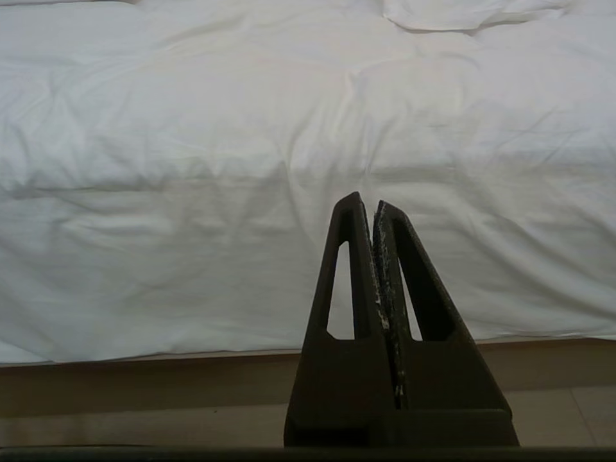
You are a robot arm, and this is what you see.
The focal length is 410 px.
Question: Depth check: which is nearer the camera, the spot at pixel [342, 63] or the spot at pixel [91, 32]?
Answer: The spot at pixel [342, 63]

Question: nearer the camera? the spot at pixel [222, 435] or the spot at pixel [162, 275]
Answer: The spot at pixel [162, 275]

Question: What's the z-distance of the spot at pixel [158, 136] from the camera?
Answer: 37.0 cm

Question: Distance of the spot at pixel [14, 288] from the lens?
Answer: 42.9 cm

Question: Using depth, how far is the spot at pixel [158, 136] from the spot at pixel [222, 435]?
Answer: 56.1 cm

